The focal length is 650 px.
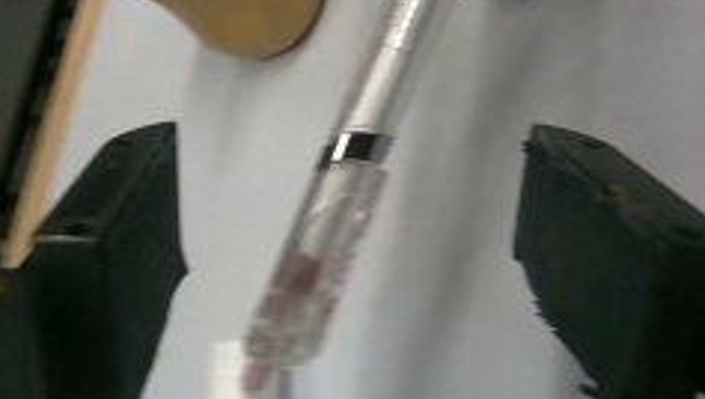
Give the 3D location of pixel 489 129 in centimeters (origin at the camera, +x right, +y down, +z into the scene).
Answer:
(4.1, -2.1, 19.8)

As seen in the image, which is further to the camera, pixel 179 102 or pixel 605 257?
pixel 179 102

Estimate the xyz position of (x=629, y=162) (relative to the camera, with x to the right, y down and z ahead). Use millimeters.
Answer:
(37, -5, 92)

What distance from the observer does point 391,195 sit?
21.6 centimetres

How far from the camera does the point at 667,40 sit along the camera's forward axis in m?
0.170

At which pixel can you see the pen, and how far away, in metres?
(337, 224), 0.119 metres

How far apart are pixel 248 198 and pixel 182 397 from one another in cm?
8.4

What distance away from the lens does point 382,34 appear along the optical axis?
11.0cm

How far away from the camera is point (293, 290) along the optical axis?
0.409 ft

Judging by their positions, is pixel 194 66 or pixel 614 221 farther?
pixel 194 66

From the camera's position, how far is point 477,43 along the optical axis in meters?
0.209

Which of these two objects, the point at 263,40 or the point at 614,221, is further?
the point at 263,40

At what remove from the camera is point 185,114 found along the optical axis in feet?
1.037

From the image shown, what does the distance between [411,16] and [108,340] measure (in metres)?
0.069

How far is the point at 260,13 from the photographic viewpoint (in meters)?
0.248

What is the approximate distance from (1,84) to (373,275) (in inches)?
66.49

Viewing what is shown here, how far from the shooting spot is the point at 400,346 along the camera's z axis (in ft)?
0.653
